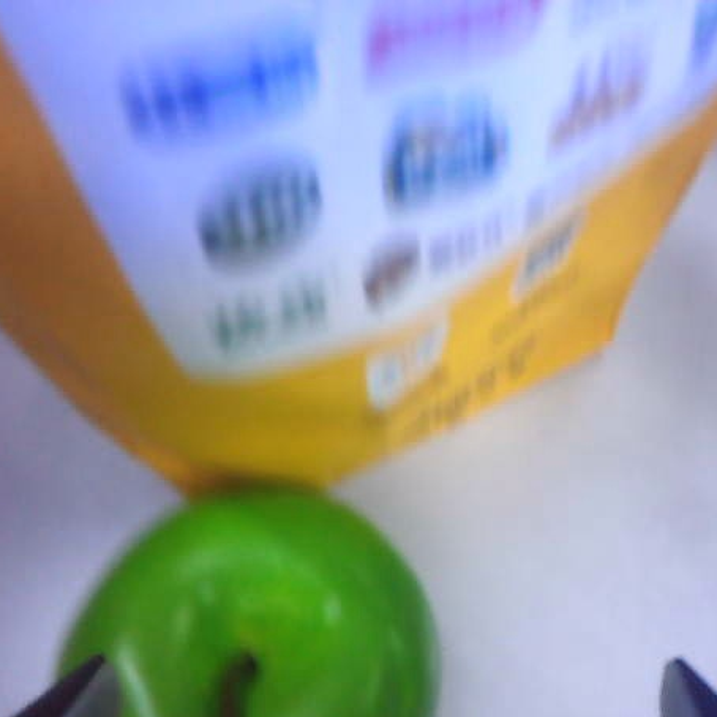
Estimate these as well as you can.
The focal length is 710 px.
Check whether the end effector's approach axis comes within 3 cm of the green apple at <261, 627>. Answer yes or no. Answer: No.
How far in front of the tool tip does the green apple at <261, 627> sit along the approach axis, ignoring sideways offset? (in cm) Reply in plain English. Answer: To be level with the green apple at <261, 627>, the gripper must still advance 3.5 cm.
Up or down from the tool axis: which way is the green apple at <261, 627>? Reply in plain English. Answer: In the gripper's own frame, pointing straight at the green apple at <261, 627> requires the gripper to move down.
